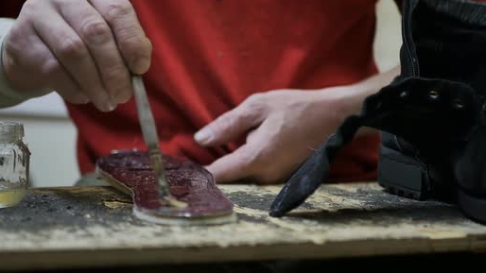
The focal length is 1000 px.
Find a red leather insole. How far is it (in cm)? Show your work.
Pixel: (178, 179)
Endpoints: (96, 162), (232, 207)
Apparent size = √((232 − 96)² + (207 − 162)²) = 143 px
True size ≈ 14.2 cm
Distance = focal length × true size / apparent size = 1000 × 14.2 / 143 = 99.3 cm
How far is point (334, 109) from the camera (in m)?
1.208
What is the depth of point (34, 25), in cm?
97.4
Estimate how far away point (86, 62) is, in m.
0.952
